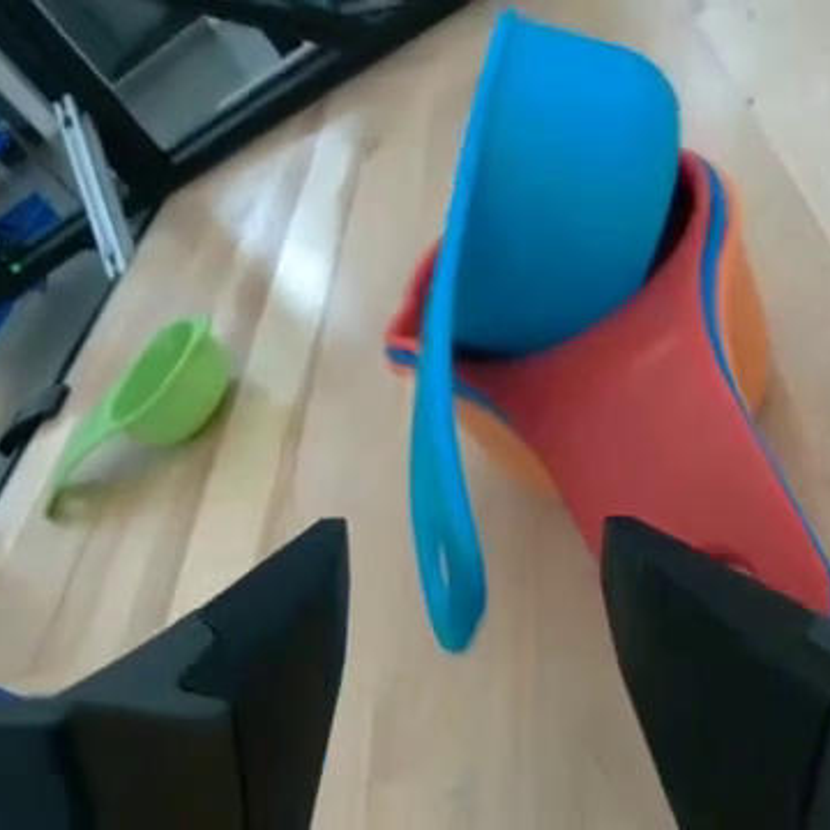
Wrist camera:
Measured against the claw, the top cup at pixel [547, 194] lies right.
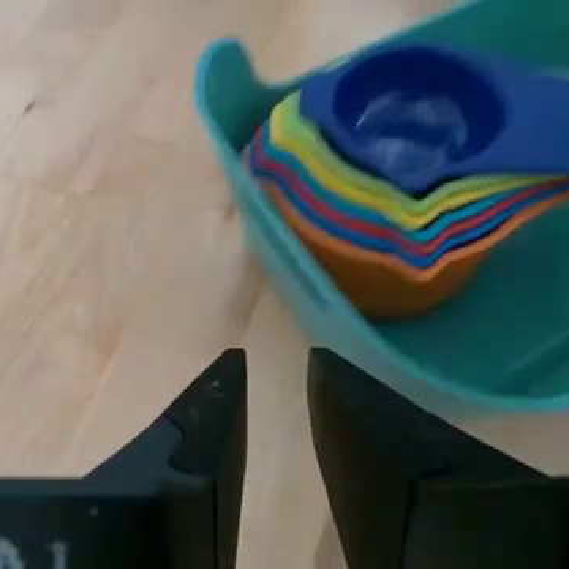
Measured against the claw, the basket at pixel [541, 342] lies right.
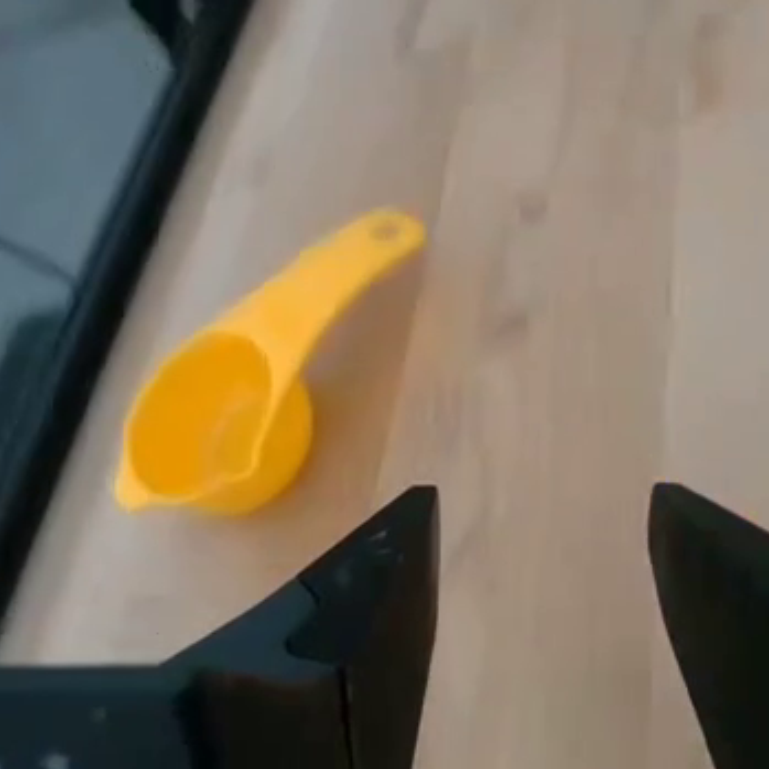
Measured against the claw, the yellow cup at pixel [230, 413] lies left.
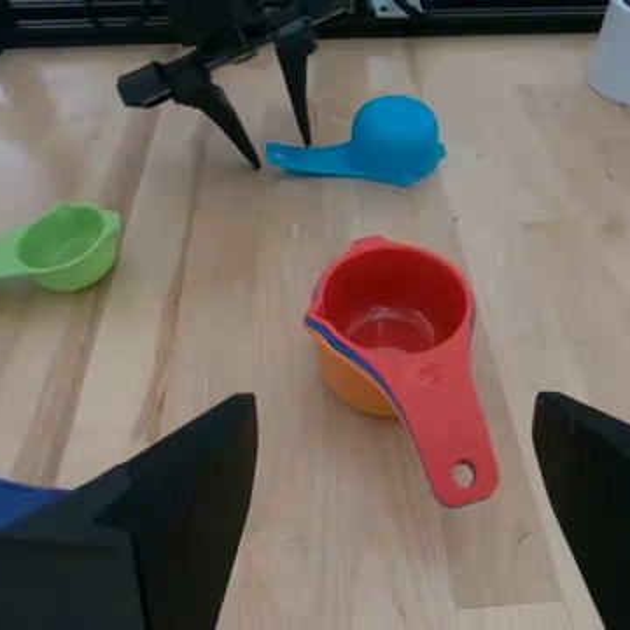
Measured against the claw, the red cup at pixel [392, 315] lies right.
